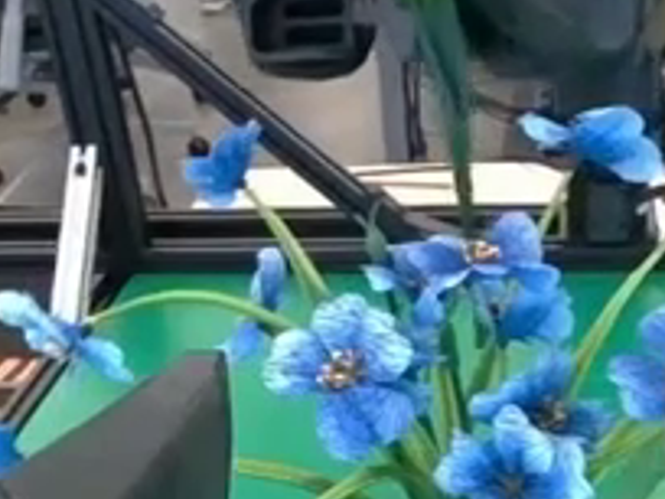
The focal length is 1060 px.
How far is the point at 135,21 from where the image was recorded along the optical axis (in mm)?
722

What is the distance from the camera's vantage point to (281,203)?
2.806 feet

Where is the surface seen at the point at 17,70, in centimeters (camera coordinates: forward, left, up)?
(265.8, 79.5, 45.6)

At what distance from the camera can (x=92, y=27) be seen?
2.406 feet

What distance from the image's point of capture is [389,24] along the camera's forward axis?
31.9 cm

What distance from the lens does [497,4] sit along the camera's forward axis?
26.7cm

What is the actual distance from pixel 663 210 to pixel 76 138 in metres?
0.427

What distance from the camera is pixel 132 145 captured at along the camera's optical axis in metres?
0.784

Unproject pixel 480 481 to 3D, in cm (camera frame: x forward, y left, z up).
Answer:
(21.7, -3.0, -4.7)

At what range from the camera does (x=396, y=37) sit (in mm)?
316

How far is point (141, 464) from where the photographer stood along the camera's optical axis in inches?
3.01

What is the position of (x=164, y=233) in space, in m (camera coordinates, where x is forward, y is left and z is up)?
(0.844, 0.134, 0.014)

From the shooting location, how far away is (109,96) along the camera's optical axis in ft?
2.482
